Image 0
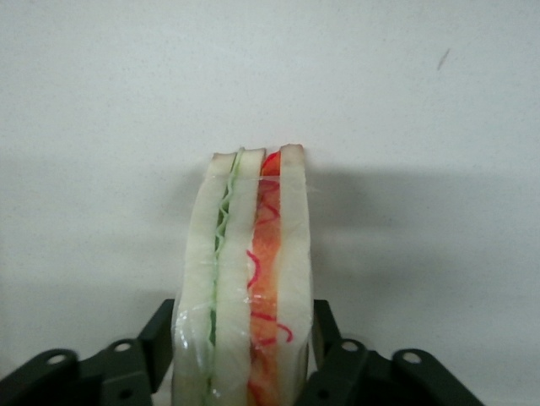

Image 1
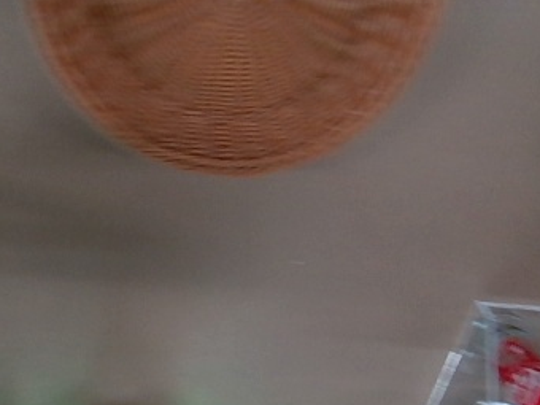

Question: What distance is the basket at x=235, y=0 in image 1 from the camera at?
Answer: 48.8 centimeters.

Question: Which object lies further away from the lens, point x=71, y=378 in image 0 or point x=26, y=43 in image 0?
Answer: Point x=26, y=43 in image 0.

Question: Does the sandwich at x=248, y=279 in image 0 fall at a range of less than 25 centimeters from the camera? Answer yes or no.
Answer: Yes.

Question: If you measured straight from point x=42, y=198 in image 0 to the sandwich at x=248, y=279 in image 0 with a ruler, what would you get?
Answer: 12.6 centimeters.

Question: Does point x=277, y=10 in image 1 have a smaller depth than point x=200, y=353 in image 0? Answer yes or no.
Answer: No.

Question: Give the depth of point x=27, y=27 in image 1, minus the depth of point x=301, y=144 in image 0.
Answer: 32.8 centimeters.

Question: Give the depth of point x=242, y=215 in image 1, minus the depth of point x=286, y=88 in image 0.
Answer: 43.4 centimeters.

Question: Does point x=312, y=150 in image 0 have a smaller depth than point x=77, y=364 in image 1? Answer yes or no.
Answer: Yes.

